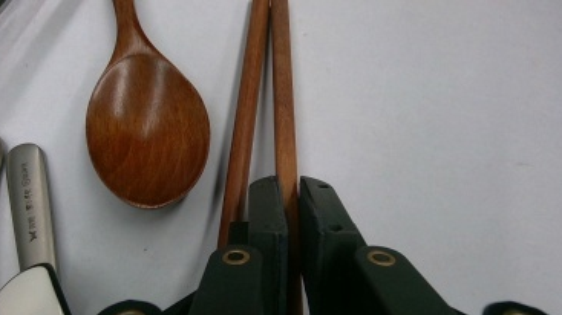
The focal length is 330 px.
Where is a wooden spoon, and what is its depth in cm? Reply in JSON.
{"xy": [147, 124], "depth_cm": 11.4}
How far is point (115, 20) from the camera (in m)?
0.15
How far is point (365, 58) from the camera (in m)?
0.15
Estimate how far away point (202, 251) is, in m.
0.12
